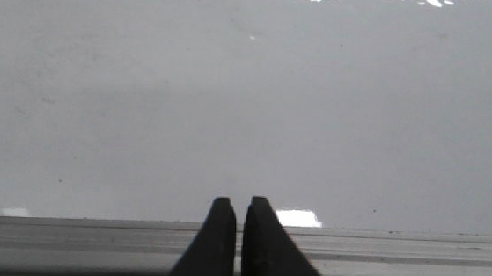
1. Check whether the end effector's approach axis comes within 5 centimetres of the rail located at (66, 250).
no
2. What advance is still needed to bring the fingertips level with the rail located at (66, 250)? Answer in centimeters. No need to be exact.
4 centimetres from the fingertips.
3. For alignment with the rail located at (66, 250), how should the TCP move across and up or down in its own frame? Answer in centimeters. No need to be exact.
It's 6 centimetres to the left and 4 centimetres down.
